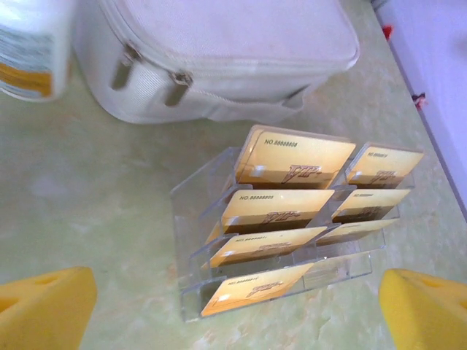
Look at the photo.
If you cut the photo vertically between the bottle @ (x=28, y=37) and the credit cards @ (x=292, y=157), would the credit cards @ (x=292, y=157) be on the left-hand piece? no
The gripper is over the credit cards @ (x=292, y=157) and must go to the bottle @ (x=28, y=37). Which way across the image should it move, left or right? left
